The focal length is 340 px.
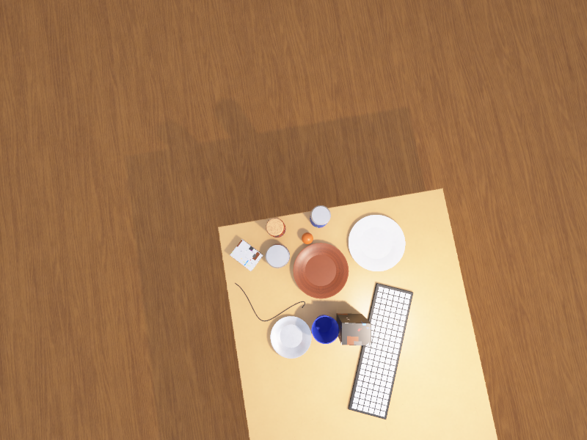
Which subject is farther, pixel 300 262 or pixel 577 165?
pixel 577 165

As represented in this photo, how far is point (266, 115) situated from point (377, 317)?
4.450 feet

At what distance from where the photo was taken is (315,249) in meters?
1.207

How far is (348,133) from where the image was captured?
6.584 ft

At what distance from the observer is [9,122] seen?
81.45 inches

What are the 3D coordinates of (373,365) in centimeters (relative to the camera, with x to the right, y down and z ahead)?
(27.0, 49.4, 116.0)

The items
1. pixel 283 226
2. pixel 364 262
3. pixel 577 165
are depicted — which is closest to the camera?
pixel 283 226

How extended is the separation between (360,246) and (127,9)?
2.097 meters

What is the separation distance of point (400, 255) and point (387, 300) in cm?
16.2

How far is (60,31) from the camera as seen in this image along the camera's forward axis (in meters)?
2.119

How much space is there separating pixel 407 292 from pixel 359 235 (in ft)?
0.841

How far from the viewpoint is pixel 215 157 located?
2.014m

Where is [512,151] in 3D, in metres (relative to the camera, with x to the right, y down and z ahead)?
(1.261, -0.395, 1.971)

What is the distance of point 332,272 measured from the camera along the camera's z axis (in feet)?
3.958

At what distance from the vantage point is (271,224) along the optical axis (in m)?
1.127

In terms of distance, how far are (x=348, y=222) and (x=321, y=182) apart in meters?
0.791

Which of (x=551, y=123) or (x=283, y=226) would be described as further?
(x=551, y=123)

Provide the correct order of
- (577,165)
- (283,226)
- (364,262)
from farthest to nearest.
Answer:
(577,165) → (364,262) → (283,226)

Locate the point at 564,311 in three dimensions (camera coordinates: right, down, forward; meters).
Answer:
(1.487, 0.501, 1.877)

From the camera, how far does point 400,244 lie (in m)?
1.202

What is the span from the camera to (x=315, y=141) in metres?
2.007

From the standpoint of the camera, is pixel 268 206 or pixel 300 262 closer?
pixel 300 262

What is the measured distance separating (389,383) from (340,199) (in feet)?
3.479
